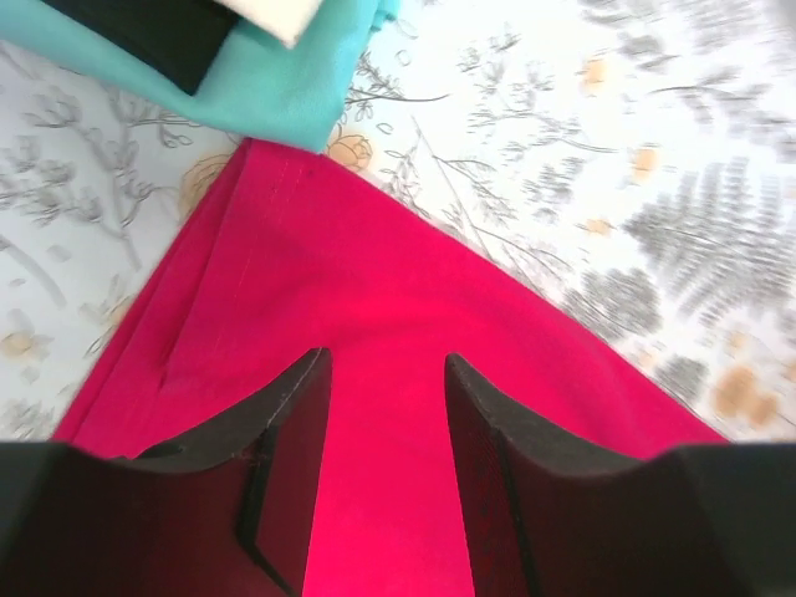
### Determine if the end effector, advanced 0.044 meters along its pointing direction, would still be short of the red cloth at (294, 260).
Yes

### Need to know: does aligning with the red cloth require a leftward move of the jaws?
Yes

